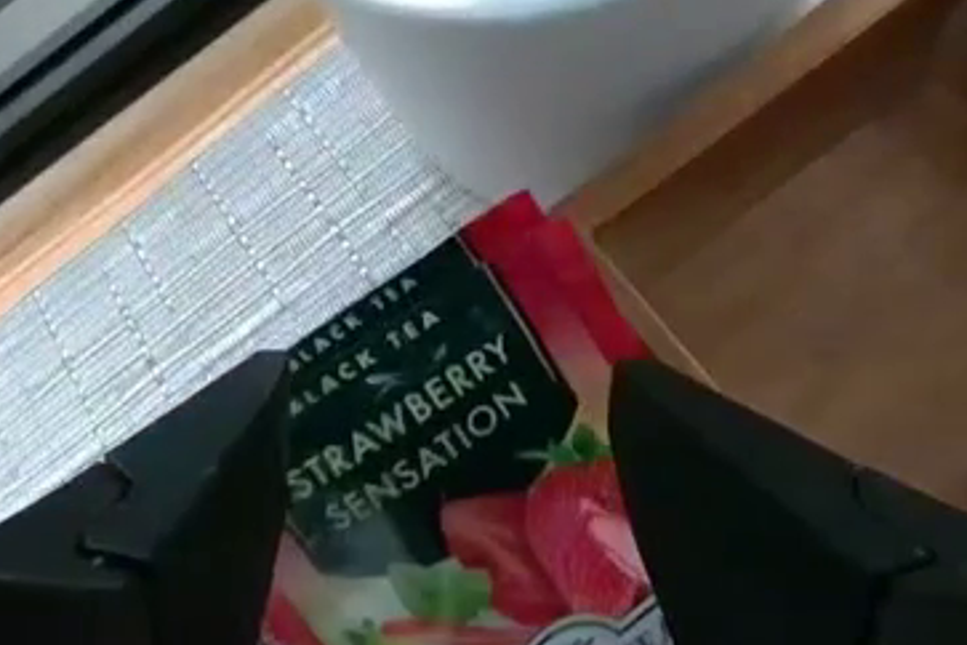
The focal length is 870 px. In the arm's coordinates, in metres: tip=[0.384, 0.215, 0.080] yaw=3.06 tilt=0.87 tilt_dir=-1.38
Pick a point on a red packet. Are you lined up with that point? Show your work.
Red packet: pixel (467, 470)
Spot straight below the gripper: (482, 420)
Offset right in the picture ≈ -0.003 m
Offset up in the picture ≈ -0.006 m
Picture right, in the arm's axes = (cos(yaw), sin(yaw)) = (cos(3.06), sin(3.06)) = (-0.997, 0.082)
Picture up, in the arm's axes = (-sin(yaw), cos(yaw)) = (-0.082, -0.997)
Move = offset right * picture right + offset up * picture up = -0.003 * (-0.997, 0.082) + (-0.006) * (-0.082, -0.997) = (0.003, 0.006) m
Goal = tip + move = (0.384, 0.215) + (0.003, 0.006) = (0.387, 0.221) m
Length of the move = sqrt(0.003^2 + 0.006^2) = 0.007 m
Lined up (within 0.02 m)? 0.007 < 0.02, so yes
